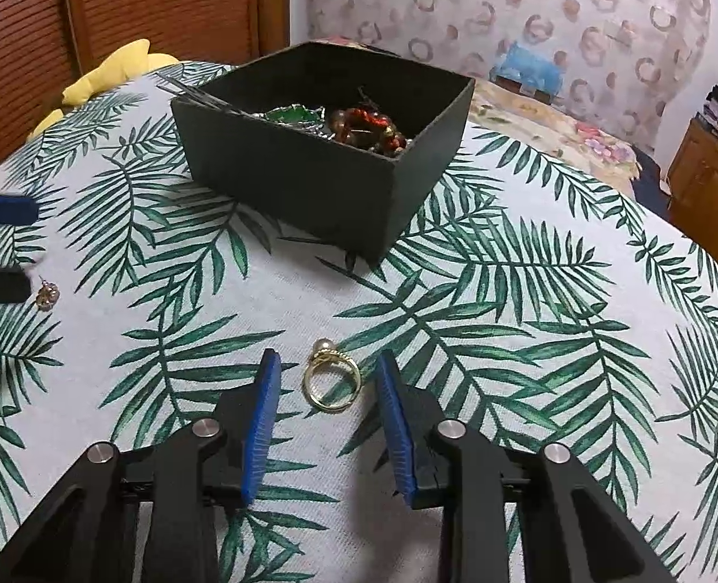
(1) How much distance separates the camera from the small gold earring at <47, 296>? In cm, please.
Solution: 13.2cm.
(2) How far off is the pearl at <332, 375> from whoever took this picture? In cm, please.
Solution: 13.0cm.
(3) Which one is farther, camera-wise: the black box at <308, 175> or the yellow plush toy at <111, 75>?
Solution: The yellow plush toy.
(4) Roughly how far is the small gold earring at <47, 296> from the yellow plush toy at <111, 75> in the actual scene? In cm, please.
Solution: 62.3cm.
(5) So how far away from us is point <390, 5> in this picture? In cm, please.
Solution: 154.0cm.
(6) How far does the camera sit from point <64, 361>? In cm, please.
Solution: 11.8cm.
